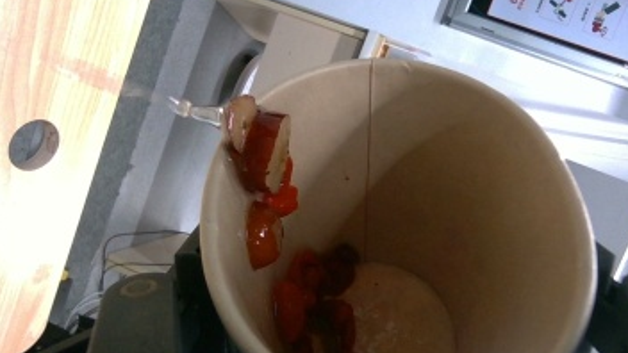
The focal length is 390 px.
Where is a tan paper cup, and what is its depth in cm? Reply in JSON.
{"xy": [432, 180], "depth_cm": 12.5}
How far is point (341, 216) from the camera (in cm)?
14.5
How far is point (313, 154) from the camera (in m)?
0.112
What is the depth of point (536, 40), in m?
1.329
